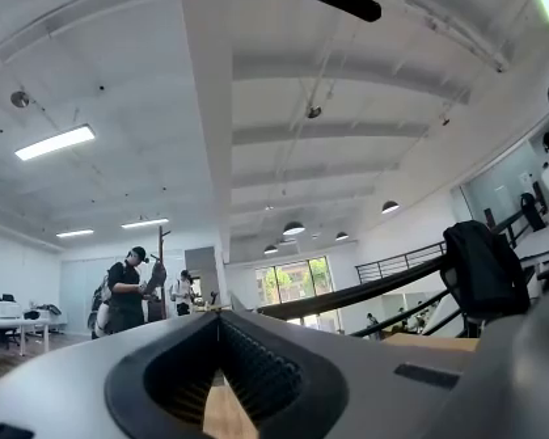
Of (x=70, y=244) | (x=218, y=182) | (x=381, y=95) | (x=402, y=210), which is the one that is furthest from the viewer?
(x=402, y=210)

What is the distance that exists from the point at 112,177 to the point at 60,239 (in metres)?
3.70

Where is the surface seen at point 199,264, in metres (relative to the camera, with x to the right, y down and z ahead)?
(-2.129, 1.329, 5.384)

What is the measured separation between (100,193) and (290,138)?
4.56m

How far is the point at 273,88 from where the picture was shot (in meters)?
2.71

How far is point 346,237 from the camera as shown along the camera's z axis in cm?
756.4

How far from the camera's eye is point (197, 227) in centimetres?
549.2

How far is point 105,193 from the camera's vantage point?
3586 millimetres

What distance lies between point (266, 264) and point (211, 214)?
8.438 ft

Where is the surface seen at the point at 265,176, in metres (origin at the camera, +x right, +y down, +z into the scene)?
(-0.209, -1.100, 5.003)

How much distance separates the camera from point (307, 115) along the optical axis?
7.741ft

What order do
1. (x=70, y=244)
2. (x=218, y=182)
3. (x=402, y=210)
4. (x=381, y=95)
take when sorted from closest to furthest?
(x=218, y=182), (x=381, y=95), (x=70, y=244), (x=402, y=210)

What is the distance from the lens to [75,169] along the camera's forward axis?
2550 mm

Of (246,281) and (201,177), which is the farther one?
(246,281)

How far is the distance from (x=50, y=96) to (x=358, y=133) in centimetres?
549.4

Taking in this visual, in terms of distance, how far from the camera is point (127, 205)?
4.36 meters

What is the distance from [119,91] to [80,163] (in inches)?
75.70

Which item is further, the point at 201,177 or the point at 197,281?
the point at 197,281

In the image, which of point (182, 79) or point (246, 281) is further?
point (246, 281)

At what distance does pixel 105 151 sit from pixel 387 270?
898.0 cm

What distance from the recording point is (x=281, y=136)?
12.175 ft

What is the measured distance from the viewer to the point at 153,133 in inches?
105.29

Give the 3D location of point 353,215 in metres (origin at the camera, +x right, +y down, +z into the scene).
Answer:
(3.056, -0.147, 7.794)
